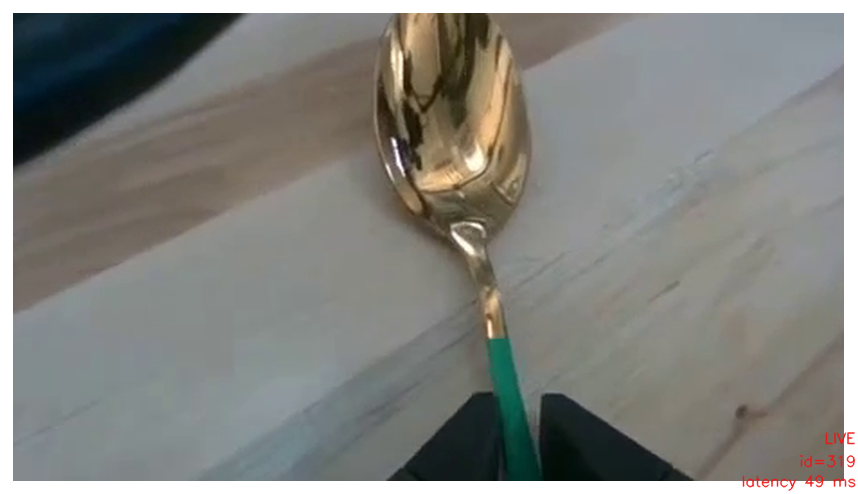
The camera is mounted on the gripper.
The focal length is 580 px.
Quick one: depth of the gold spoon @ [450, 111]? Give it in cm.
11.9
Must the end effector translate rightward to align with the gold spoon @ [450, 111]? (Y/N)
N
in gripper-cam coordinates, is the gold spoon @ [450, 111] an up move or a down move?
up
